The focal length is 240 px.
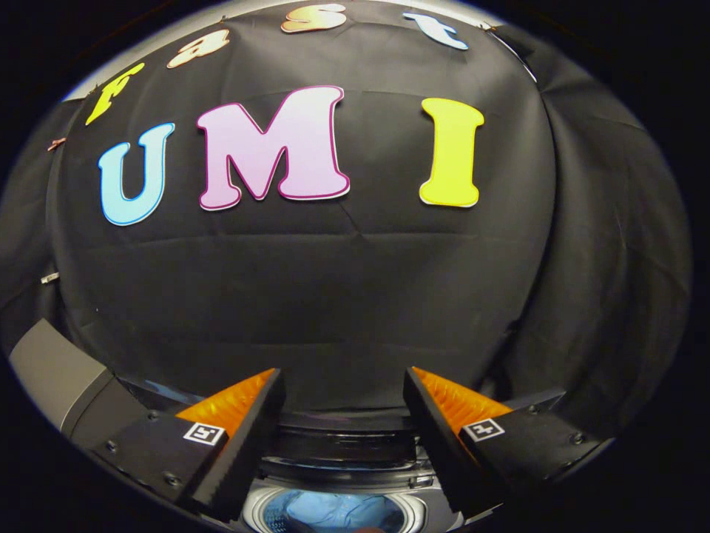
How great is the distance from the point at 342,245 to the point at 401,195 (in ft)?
0.586

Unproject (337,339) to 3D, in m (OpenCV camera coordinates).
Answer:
(-0.046, 0.224, 0.623)

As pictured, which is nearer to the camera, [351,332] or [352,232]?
[352,232]

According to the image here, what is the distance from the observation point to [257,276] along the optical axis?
1.797 ft

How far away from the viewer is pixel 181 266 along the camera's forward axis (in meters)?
0.521

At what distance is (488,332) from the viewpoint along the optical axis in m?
0.659

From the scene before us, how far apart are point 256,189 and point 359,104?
309 mm

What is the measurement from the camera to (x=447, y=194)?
0.499m

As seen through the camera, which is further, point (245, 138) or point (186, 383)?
point (186, 383)

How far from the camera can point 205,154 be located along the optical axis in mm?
428

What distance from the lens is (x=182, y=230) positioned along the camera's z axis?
0.489 meters

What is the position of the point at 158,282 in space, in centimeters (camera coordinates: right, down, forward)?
(-56.2, 4.5, 52.8)

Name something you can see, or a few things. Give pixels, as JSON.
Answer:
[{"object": "clothes", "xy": [333, 512]}, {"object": "lid", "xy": [63, 377]}, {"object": "washing machine", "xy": [339, 460]}]

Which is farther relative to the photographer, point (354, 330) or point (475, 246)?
point (354, 330)

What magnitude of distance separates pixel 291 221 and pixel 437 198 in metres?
0.327

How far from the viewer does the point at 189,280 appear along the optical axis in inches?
21.14

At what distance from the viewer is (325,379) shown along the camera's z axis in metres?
0.677

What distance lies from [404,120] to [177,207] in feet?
1.898
